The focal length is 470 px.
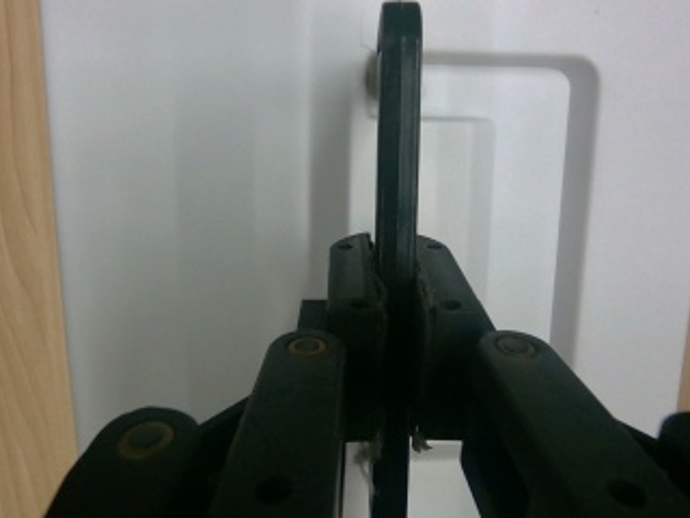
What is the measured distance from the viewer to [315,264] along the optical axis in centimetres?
30.2

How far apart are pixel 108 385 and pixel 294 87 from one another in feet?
0.79

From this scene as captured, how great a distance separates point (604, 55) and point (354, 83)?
0.15 meters

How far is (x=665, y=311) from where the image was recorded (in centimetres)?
29.2

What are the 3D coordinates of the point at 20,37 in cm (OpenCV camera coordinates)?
(-20.8, -14.2, 29.6)

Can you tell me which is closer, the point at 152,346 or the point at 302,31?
the point at 302,31

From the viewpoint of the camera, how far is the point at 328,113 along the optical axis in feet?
0.94

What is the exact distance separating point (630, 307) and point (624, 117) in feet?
0.38

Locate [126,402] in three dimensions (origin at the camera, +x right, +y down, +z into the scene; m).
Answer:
(-0.154, 0.101, 0.327)

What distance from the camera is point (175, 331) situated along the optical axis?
0.32 meters

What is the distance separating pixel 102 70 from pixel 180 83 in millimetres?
51

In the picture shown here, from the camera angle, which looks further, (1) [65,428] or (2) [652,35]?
(1) [65,428]

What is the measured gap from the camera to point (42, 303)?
32.1 centimetres

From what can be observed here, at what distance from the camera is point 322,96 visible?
28.6cm

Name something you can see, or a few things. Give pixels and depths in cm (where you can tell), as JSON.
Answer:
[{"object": "white lid", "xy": [210, 195], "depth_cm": 30.0}, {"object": "handle", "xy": [397, 130]}]

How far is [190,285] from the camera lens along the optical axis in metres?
0.31

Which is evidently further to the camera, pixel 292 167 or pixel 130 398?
pixel 130 398

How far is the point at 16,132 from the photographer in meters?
0.30
